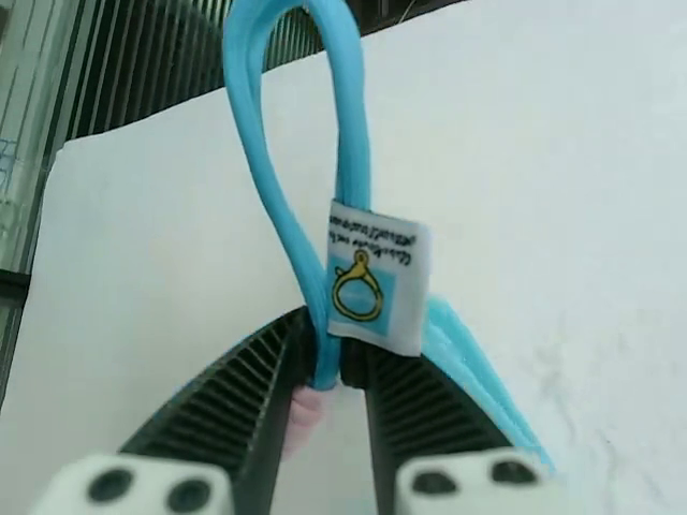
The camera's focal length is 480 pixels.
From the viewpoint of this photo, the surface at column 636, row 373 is 32.0 centimeters away.
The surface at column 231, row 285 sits 52.9 centimeters from the camera.
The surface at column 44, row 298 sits 70.5 centimeters from the camera.
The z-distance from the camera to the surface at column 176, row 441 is 8.7 centimeters.
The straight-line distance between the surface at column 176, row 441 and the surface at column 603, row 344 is 32.2 centimeters.
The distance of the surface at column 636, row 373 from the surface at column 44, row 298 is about 74.2 centimeters.
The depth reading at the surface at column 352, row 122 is 11.1 centimeters.
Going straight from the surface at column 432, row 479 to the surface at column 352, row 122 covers 7.5 centimeters.
